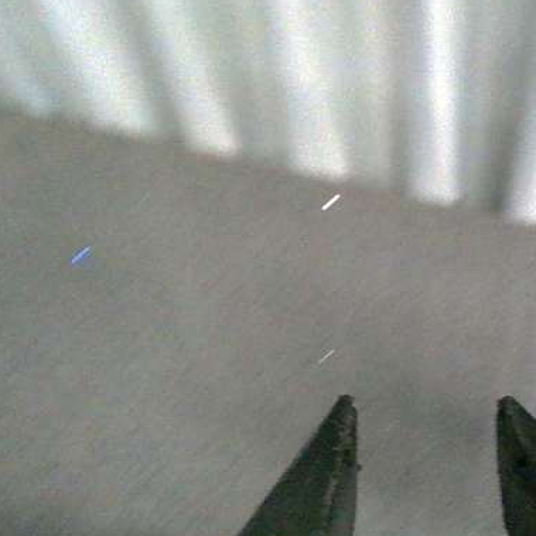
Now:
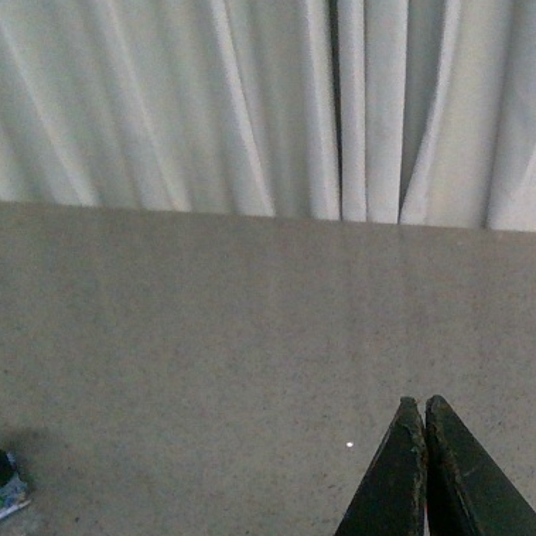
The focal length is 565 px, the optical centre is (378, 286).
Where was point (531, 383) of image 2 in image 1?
out of view
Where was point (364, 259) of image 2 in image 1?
out of view
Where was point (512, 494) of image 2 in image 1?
on the gripper
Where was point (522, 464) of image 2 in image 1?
out of view
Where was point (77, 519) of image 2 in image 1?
out of view
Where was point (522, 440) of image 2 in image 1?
out of view
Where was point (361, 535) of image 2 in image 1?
on the gripper
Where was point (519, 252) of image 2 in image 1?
out of view
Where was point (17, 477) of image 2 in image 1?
out of view
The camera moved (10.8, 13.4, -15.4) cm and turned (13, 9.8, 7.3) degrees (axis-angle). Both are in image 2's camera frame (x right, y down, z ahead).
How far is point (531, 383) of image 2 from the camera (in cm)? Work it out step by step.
In image 1: out of view, so can't triangulate
Depth by eye ≈ 43.7 cm
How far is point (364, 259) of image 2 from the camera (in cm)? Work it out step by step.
In image 1: out of view, so can't triangulate
Depth by eye ≈ 61.0 cm
